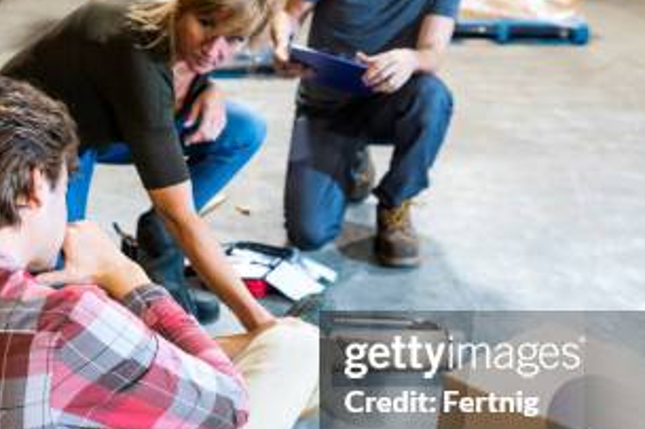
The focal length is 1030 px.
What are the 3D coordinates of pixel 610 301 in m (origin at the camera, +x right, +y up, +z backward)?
(0.98, -0.30, -3.67)

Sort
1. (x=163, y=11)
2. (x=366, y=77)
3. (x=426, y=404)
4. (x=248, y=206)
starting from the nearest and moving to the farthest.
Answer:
(x=163, y=11)
(x=426, y=404)
(x=366, y=77)
(x=248, y=206)

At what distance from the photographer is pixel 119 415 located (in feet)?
4.99

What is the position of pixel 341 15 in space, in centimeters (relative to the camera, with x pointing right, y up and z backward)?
(7, 74, -388)

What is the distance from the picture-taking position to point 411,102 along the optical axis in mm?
3764

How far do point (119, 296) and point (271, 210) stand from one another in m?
2.46

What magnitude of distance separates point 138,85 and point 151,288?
0.74 metres

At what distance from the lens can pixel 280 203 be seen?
442cm

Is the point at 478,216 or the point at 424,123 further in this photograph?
the point at 478,216

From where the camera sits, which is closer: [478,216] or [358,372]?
[358,372]

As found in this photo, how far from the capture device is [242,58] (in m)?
6.81

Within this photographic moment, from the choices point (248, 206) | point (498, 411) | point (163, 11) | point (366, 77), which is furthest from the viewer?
point (248, 206)

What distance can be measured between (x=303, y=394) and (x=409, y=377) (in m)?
0.90

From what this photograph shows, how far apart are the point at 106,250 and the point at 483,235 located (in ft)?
8.20

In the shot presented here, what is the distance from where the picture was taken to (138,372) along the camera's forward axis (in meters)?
1.52

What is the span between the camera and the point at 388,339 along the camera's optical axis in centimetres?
289

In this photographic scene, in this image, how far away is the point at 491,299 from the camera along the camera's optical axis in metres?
3.61

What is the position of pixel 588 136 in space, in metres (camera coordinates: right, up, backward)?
(1.41, 0.41, -5.68)

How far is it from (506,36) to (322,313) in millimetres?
5661

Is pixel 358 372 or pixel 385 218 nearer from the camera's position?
pixel 358 372

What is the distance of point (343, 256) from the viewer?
3.89 meters

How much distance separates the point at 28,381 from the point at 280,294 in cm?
204

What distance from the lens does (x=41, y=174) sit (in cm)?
152
